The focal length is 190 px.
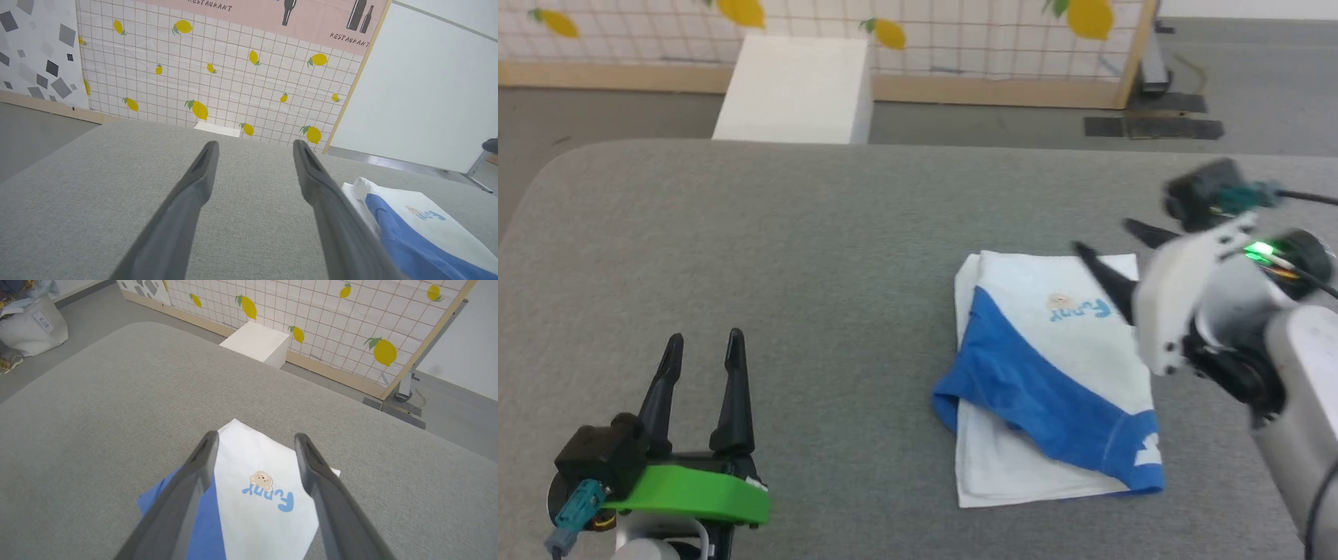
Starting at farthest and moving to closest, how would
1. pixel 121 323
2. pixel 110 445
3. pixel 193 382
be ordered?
pixel 121 323 > pixel 193 382 > pixel 110 445

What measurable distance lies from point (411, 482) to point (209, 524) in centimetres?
26.8

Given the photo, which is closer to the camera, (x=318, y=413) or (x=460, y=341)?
(x=318, y=413)

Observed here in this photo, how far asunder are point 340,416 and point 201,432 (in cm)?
22.8

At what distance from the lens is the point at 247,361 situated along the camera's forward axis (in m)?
0.42

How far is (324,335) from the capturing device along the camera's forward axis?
0.77m

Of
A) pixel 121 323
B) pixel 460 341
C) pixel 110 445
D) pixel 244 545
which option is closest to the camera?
pixel 244 545

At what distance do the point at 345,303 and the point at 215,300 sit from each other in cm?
62.8

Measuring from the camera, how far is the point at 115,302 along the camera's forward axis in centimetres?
147.2

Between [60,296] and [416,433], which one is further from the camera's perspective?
[60,296]

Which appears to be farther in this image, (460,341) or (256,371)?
(460,341)

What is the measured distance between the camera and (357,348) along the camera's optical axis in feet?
2.41

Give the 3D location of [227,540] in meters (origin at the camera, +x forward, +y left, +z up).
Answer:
(0.211, 0.024, -0.135)

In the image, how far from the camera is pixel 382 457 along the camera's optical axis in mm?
274

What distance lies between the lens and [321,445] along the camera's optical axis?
28.2 cm

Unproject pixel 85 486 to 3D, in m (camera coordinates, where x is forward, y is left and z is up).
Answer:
(0.254, 0.222, -0.091)

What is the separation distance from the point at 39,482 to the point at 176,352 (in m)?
0.33

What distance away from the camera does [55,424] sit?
0.32m

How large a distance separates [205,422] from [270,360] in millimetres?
586

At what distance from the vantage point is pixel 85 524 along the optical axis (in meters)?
0.23

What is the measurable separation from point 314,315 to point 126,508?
2.736 feet

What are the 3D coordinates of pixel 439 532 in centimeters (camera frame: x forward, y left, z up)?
(21.3, -22.6, -13.5)

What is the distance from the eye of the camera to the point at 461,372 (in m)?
0.73
